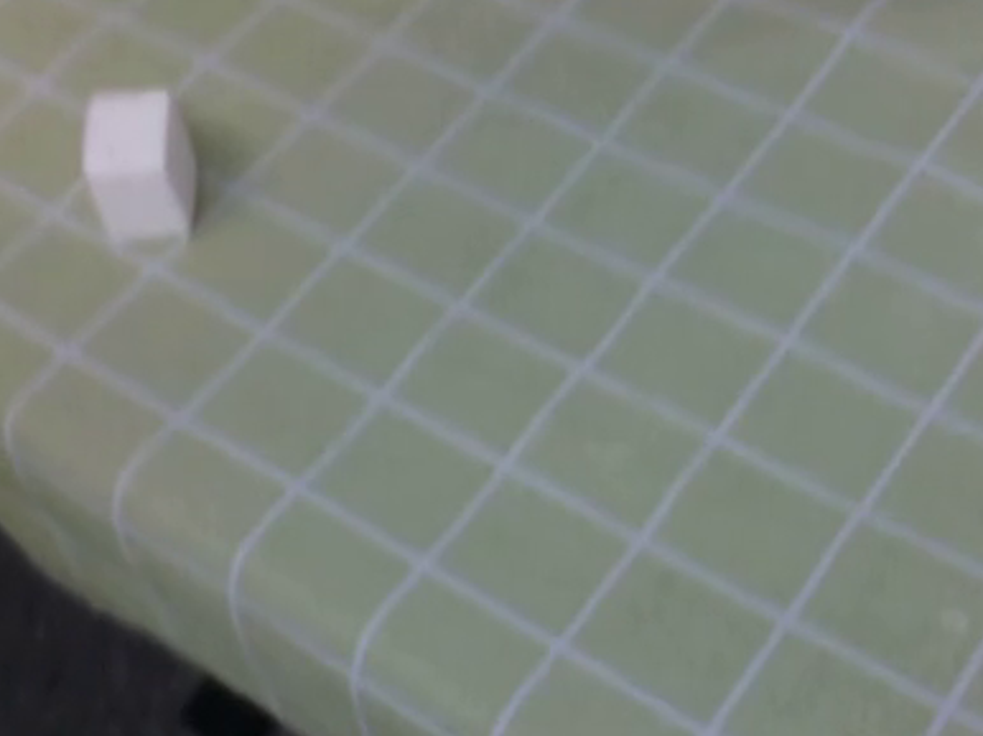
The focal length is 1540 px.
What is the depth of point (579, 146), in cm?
51.2
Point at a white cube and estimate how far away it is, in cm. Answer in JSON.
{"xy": [136, 138], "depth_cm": 49.0}
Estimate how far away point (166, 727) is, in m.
1.243
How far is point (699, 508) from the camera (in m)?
0.439
